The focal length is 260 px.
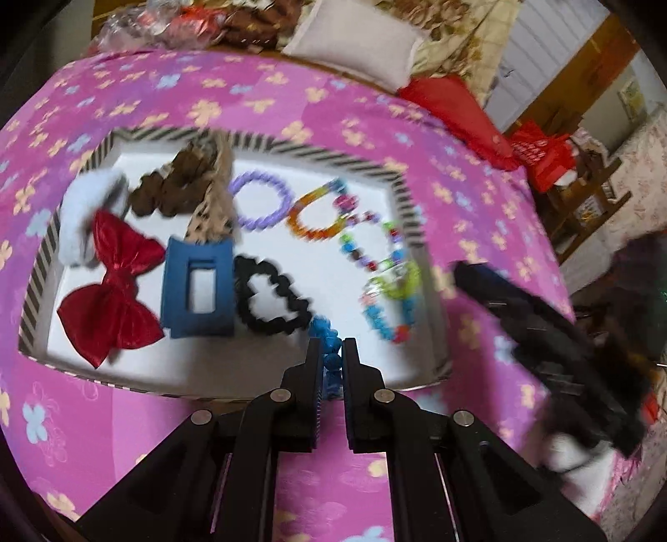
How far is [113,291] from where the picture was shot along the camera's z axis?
0.12m

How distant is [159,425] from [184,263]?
0.11 meters

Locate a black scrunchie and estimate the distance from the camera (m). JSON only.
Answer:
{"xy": [271, 298], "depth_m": 0.190}

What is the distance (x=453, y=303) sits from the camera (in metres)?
0.26

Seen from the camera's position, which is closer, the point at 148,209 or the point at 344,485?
the point at 344,485

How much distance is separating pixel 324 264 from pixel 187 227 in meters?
0.12

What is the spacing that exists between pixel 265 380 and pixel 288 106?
0.34 metres

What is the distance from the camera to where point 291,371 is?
96 millimetres

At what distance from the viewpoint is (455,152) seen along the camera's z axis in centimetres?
48.6

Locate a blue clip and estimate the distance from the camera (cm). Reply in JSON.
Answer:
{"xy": [198, 287], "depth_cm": 17.1}

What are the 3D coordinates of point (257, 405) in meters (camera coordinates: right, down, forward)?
(-0.025, 0.041, 0.074)

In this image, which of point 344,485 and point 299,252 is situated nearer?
point 344,485

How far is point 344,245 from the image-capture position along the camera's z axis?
23.2 cm

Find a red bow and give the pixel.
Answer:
(112, 292)

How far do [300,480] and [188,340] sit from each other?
0.13 m

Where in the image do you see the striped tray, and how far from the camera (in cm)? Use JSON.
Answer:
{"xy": [406, 203], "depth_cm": 25.7}

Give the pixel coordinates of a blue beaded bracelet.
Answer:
(329, 346)

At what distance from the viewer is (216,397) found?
14.4 cm

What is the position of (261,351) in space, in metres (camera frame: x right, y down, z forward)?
(-0.051, 0.050, 0.171)

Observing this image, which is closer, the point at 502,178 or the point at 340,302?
the point at 340,302

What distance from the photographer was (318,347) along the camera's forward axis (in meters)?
0.11

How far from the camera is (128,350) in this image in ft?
0.43
